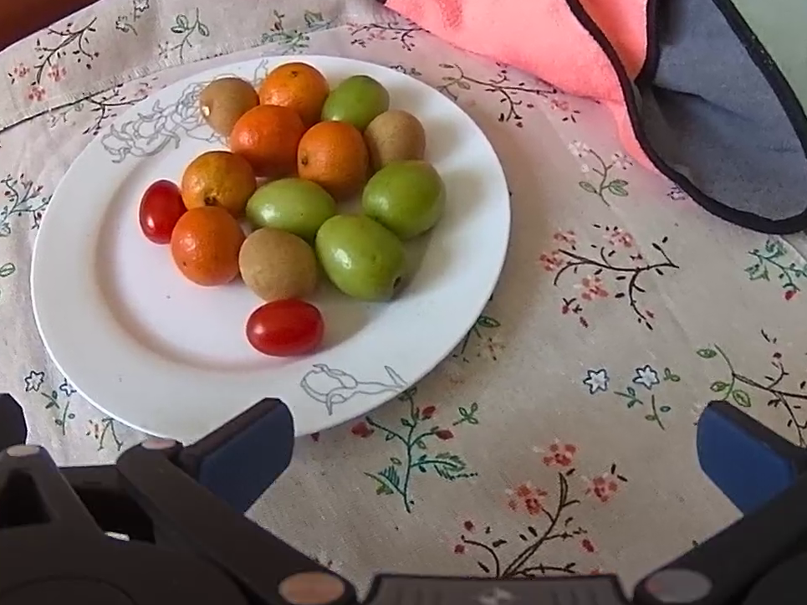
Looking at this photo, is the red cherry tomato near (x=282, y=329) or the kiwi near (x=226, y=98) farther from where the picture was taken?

the kiwi

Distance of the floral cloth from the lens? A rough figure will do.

204 mm

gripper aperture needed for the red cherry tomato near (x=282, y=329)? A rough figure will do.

19 mm

